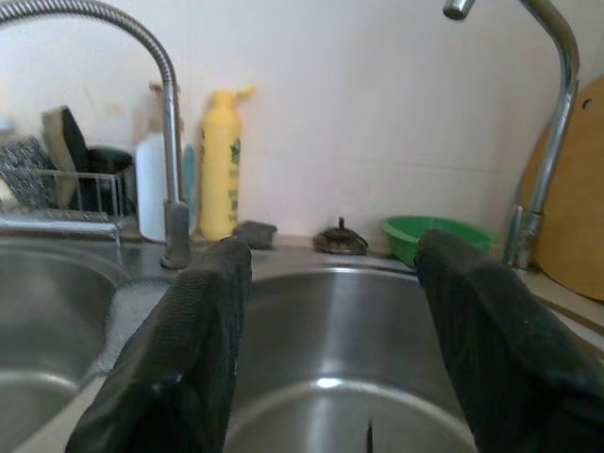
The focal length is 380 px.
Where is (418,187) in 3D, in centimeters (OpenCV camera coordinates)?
(16.6, -4.5, 53.8)

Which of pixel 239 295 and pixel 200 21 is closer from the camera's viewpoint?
pixel 239 295

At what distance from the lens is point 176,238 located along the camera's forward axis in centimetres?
38.3

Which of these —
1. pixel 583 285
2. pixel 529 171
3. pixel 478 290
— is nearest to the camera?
pixel 478 290

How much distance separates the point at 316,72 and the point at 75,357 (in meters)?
0.436

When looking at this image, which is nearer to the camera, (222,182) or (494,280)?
(494,280)

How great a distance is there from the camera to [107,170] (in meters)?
0.455

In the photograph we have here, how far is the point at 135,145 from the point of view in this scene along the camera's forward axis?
49.2 centimetres

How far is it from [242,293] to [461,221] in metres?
0.527

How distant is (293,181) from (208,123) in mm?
135

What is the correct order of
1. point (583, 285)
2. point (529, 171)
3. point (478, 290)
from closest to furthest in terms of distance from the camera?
point (478, 290)
point (583, 285)
point (529, 171)

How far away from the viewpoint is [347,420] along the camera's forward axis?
430mm

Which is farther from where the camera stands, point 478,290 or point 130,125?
point 130,125

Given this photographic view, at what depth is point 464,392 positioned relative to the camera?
0.240 feet

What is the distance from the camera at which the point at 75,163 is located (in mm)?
422

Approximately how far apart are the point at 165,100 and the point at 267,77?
0.152 m

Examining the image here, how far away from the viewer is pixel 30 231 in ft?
1.452

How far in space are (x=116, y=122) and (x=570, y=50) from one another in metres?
0.525

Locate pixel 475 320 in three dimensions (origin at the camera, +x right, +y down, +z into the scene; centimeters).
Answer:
(3.1, 1.8, 6.8)

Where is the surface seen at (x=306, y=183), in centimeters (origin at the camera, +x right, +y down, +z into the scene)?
(0.7, -4.8, 52.1)

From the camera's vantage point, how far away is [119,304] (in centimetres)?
33.9

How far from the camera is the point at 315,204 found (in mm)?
529

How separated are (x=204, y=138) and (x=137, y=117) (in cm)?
9.8
